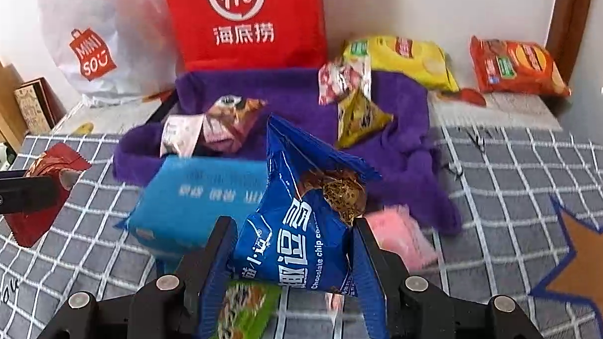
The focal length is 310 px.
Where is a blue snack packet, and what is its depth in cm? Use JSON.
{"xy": [296, 238], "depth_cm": 10.1}
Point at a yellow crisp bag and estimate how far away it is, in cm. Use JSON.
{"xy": [423, 61], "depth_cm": 42.5}
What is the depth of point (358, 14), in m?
0.48
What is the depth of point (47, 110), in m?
0.69
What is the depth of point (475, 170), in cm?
28.8
